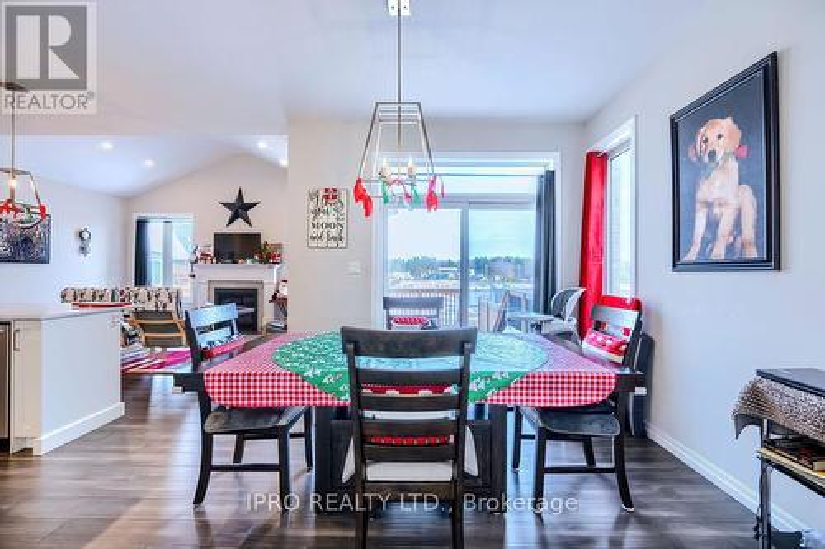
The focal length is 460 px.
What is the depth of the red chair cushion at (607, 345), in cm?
253.1
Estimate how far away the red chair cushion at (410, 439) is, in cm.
160.3
